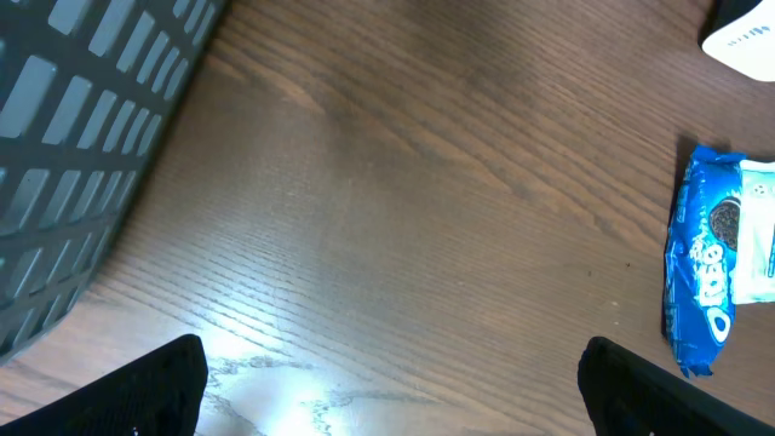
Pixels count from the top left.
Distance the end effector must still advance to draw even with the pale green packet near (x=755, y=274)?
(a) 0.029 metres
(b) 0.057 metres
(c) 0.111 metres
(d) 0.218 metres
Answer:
d
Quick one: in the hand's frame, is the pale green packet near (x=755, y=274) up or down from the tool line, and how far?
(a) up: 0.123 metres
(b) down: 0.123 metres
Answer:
b
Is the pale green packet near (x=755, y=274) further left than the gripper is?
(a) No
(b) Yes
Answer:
a
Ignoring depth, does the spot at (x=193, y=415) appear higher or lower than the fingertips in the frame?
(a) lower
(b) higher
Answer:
a
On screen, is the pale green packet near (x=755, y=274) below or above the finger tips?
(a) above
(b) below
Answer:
a
